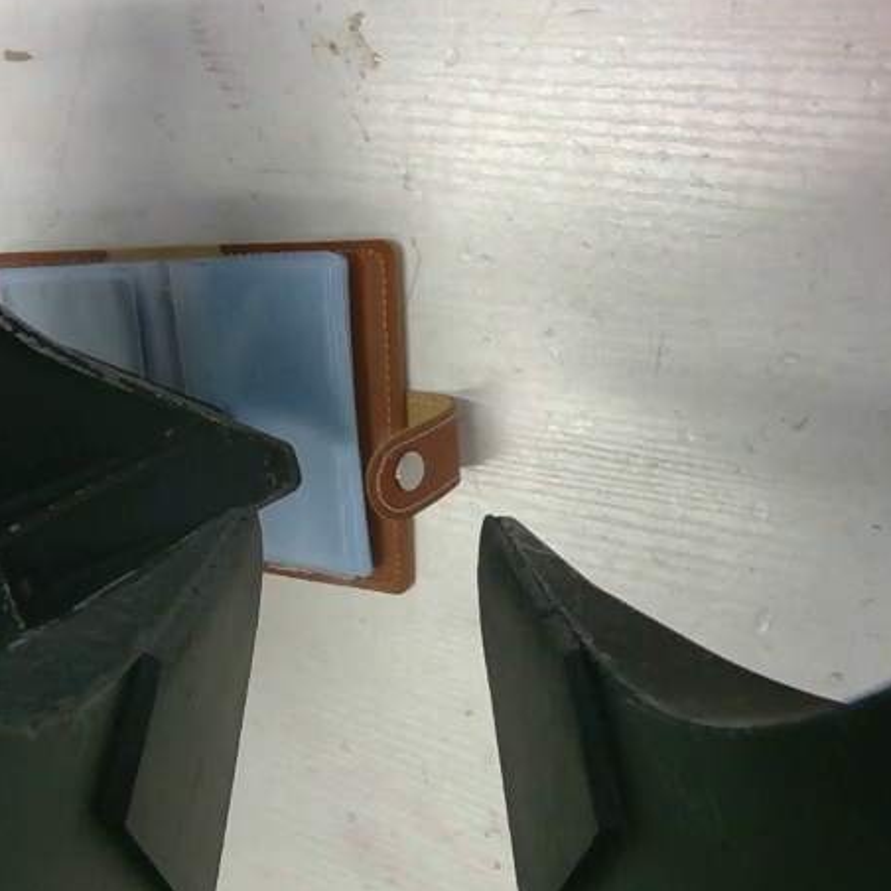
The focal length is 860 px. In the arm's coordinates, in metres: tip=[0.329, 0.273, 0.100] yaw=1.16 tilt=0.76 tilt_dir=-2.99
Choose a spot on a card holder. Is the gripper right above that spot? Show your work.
Card holder: at (405, 464)
Where the gripper would land: (527, 417)
Offset right in the image ≈ -0.023 m
Offset up in the image ≈ -0.009 m
Image right, in the arm's axes = (cos(yaw), sin(yaw)) = (cos(1.16), sin(1.16)) = (0.399, 0.917)
Image up, in the arm's axes = (-sin(yaw), cos(yaw)) = (-0.917, 0.399)
Move = offset right × image right + offset up × image up = -0.023 × (0.399, 0.917) + (-0.009) × (-0.917, 0.399) = (-0.001, -0.025) m
New position = tip + move = (0.329, 0.273) + (-0.001, -0.025) = (0.328, 0.248) m
Length of the move = √((-0.001)² + (-0.025)²) = 0.025 m
Lined up (within 0.02 m)? 0.025 ≥ 0.02, so no
